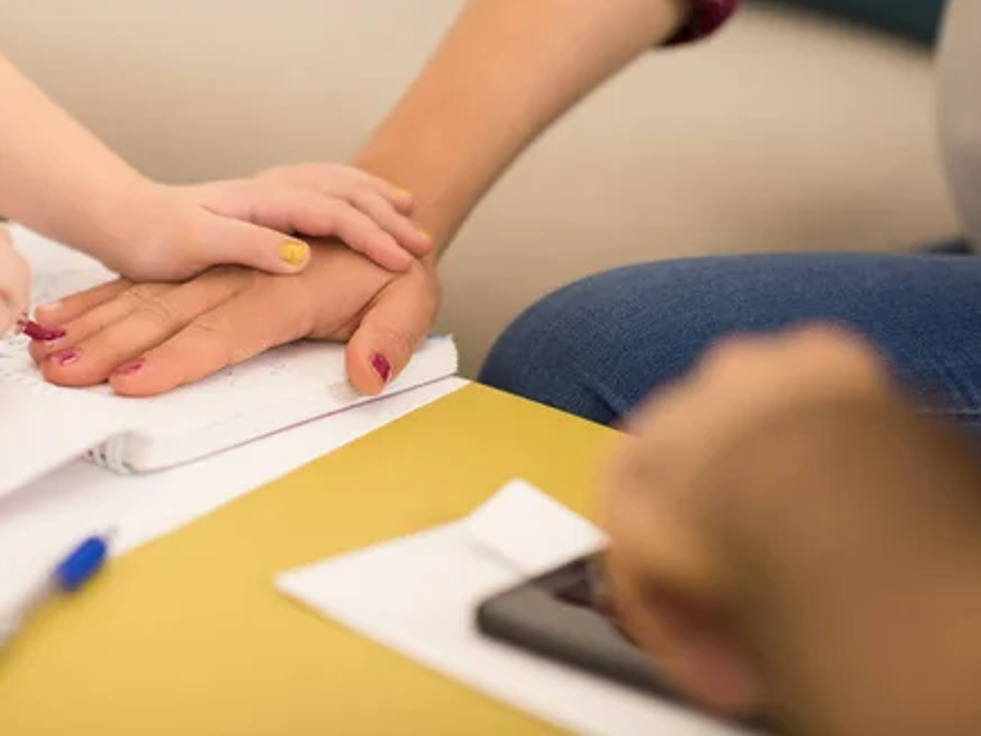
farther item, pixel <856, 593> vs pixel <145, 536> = pixel <145, 536>
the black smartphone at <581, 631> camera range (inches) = 34.7
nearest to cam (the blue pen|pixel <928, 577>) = pixel <928, 577>
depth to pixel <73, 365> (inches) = 42.4
